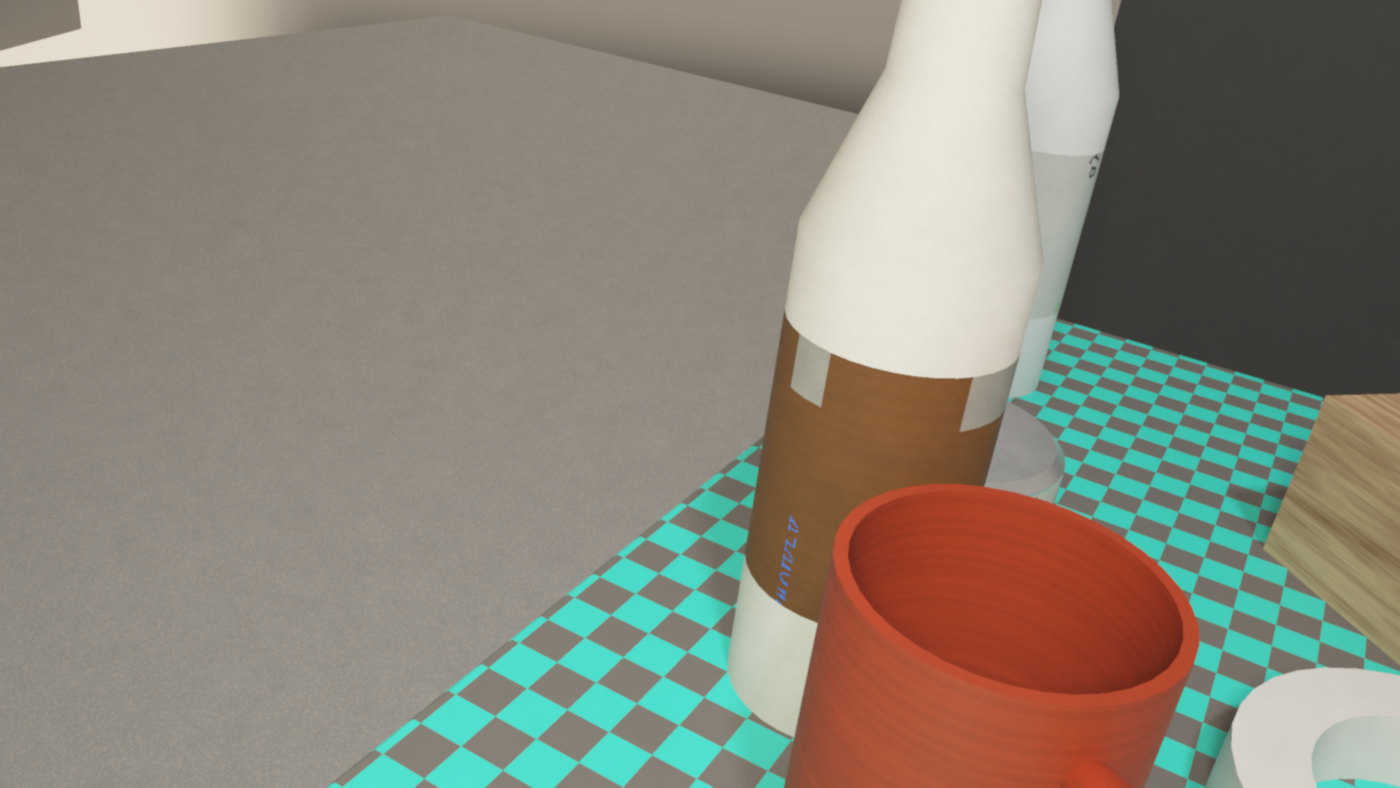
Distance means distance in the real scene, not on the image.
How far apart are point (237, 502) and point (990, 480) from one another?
1.818 metres

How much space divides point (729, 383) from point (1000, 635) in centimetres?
232.5

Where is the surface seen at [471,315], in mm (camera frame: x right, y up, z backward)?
(-552, 190, -2763)

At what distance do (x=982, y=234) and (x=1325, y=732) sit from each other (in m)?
0.176

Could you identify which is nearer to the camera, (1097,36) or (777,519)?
(777,519)

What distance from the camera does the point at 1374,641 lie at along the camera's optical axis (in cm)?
39.0

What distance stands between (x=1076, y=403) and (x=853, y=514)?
0.324 metres

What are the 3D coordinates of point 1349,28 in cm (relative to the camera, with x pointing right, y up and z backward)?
(45.7, 25.7, -80.5)

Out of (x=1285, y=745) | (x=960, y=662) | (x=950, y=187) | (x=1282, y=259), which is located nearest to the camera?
(x=950, y=187)

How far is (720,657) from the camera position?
344mm

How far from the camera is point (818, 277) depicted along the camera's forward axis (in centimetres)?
26.9

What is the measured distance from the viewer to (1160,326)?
941 mm

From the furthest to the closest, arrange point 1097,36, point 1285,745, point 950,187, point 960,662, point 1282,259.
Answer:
point 1282,259 > point 1097,36 > point 1285,745 > point 960,662 > point 950,187

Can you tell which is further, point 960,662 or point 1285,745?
point 1285,745

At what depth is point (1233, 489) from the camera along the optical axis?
47.8cm

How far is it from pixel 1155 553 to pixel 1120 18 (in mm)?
590

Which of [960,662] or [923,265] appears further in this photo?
[960,662]

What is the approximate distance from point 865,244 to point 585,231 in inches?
125.41

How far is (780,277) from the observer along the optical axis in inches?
127.50

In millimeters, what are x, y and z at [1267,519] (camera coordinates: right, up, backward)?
(227, -50, -458)

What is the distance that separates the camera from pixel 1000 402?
281 millimetres

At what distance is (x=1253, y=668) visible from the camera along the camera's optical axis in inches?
14.58

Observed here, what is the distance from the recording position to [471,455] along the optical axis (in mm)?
2191
